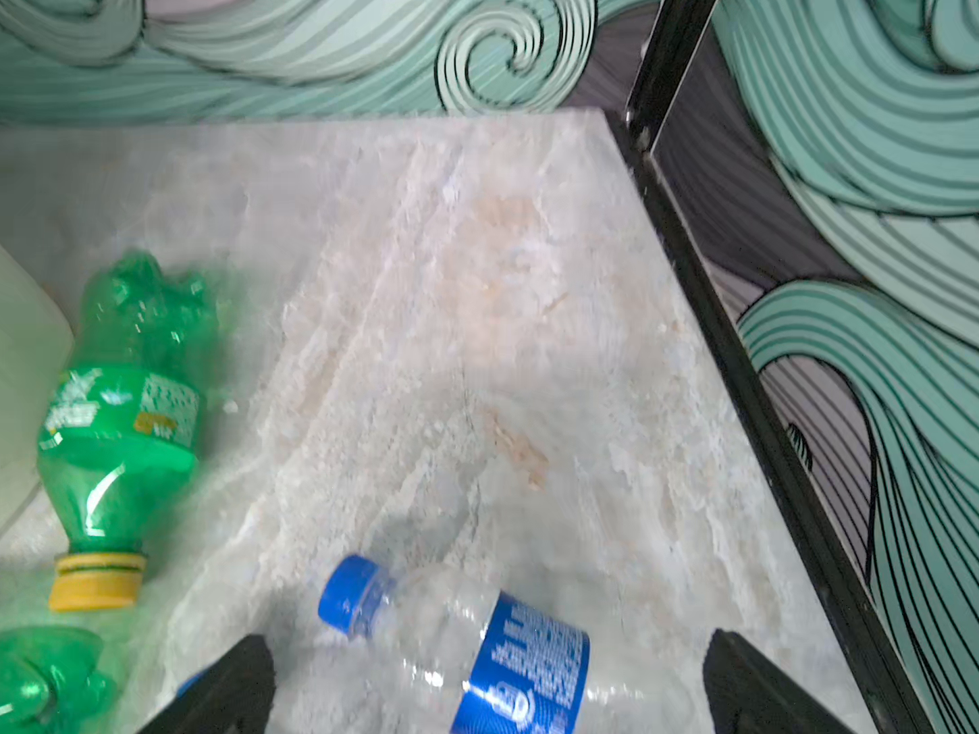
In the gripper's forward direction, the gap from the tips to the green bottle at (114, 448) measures 10.7 cm.
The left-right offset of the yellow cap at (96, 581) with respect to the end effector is 15.9 cm to the left.
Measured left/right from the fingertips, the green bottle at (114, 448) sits 15.9 cm to the left.
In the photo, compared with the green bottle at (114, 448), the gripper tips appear lower.
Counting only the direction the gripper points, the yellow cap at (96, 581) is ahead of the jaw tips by 7.7 cm.
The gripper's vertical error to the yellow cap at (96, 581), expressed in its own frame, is 6.0 cm down.
